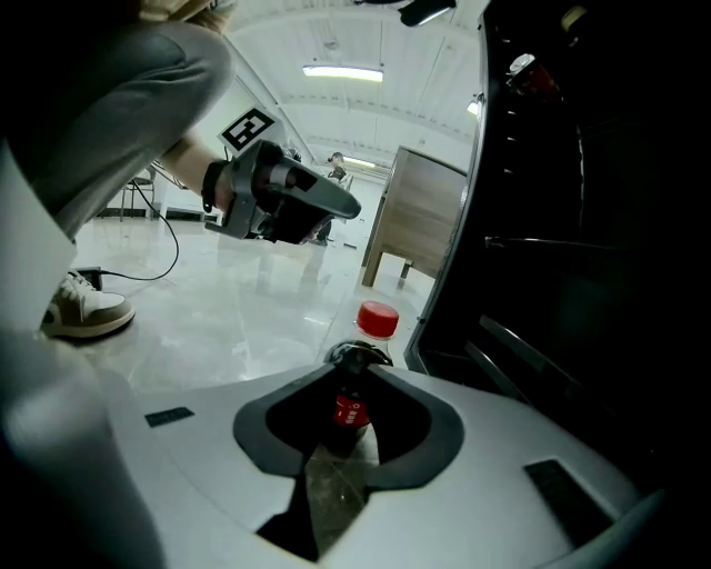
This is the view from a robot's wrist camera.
<question>How much distance separates the camera from the spot at [273, 192]?</question>
<answer>Maybe 173 mm.</answer>
<question>what is distance of the spot at [224, 368] to the camera</question>
<answer>It's about 181 mm away.</answer>
<question>Give an estimate of the distance between the spot at [219, 378] and the spot at [224, 368].</question>
<answer>I get 20 mm.</answer>
<question>Is the spot at [354, 273] set back farther from the camera than the spot at [219, 378]?</question>
<answer>Yes</answer>
